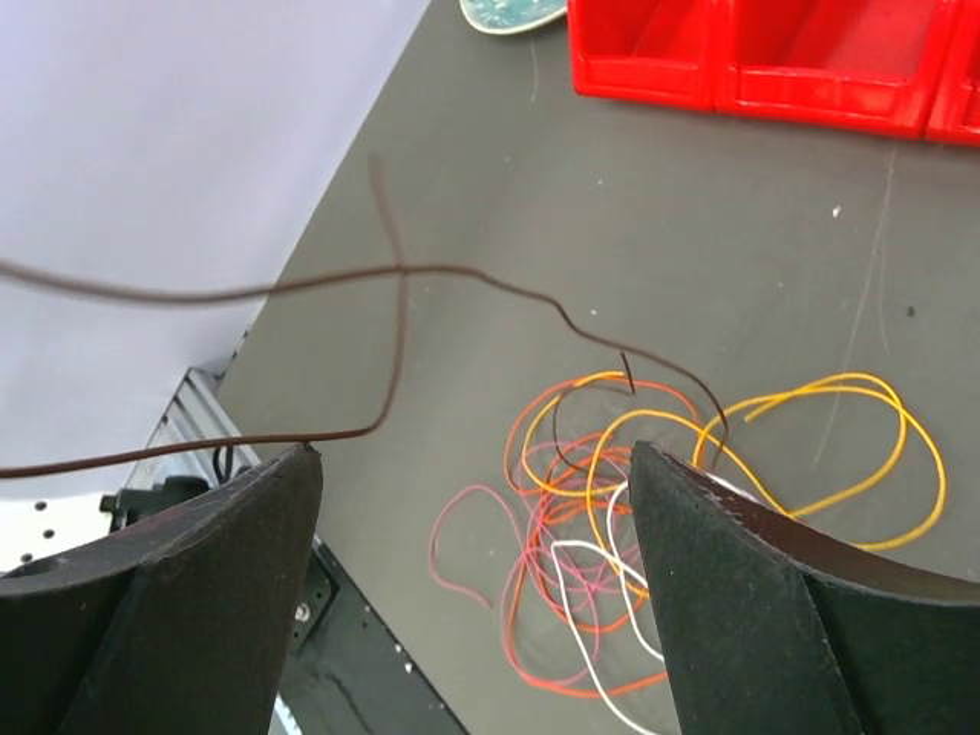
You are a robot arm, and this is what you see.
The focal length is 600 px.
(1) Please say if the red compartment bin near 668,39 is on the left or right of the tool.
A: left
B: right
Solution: B
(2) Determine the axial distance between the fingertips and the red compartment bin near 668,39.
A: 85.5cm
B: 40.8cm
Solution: B
